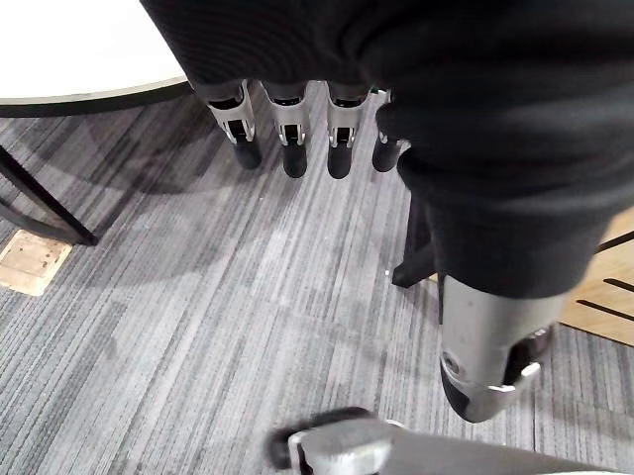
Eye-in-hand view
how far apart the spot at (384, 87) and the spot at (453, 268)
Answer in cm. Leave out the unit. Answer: 4.2
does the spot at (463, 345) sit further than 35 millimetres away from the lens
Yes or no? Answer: yes
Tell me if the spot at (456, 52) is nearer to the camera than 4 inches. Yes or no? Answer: yes
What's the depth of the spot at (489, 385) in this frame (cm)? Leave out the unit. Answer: 8.8
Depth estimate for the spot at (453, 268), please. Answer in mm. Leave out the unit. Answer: 68
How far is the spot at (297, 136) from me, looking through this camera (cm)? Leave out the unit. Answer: 17.0
